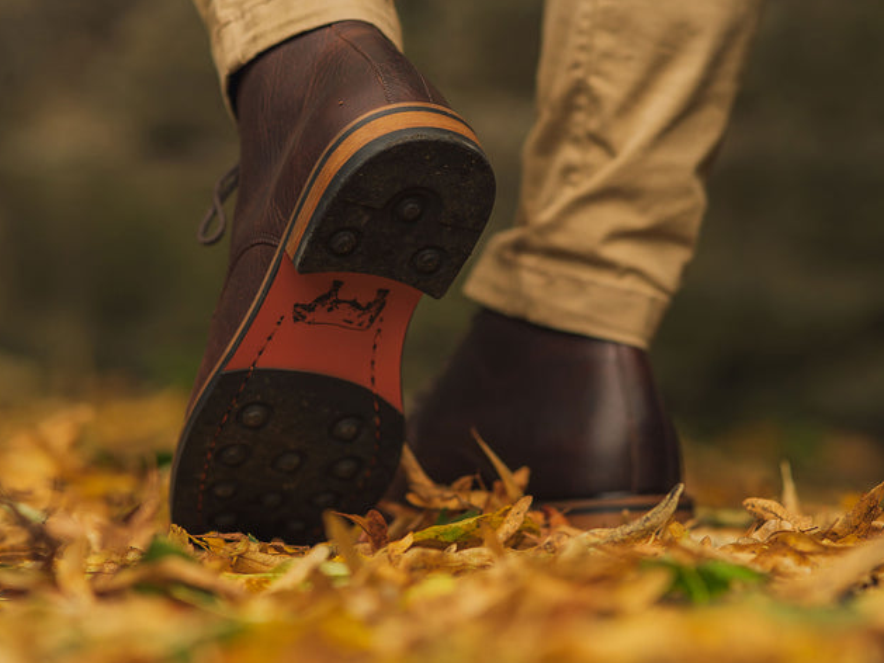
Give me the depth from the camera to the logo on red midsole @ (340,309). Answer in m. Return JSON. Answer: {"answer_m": 0.81}
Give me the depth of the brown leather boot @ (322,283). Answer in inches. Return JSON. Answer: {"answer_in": 31}
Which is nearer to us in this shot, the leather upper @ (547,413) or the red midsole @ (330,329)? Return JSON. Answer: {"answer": "red midsole"}
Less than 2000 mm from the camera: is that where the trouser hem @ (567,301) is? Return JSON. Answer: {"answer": true}
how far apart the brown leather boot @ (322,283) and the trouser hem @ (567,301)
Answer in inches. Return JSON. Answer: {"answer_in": 7}
